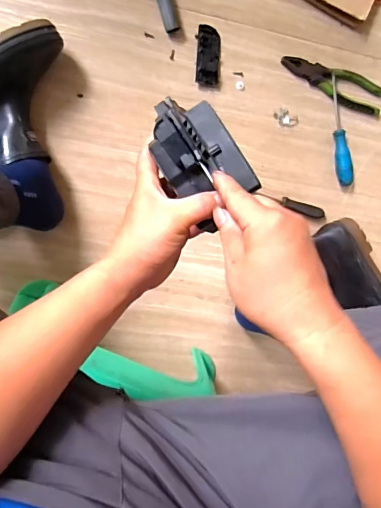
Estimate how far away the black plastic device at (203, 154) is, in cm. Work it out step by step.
Opposite edges: (155, 107), (260, 187)
Physical size across the line of sight ≈ 12.2 cm
Size in the image = √((260 − 155)² + (187 − 107)²) = 132 px
Focal length ≈ 410 px
Distance = focal length × physical size ÷ size in the image = 410 × 12.2 ÷ 132 = 37.9 cm
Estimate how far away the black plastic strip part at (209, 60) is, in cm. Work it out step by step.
Opposite edges: (208, 25), (207, 87)
Physical size across the line of sight ≈ 10.5 cm
Size in the image = √((208 − 207)² + (87 − 25)²) = 62 px
Distance = focal length × physical size ÷ size in the image = 410 × 10.5 ÷ 62 = 69.4 cm
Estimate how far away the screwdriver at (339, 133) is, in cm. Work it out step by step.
Opposite edges: (332, 72), (348, 188)
Physical size across the line of sight ≈ 20.8 cm
Size in the image = √((348 − 332)² + (188 − 72)²) = 117 px
Distance = focal length × physical size ÷ size in the image = 410 × 20.8 ÷ 117 = 72.9 cm
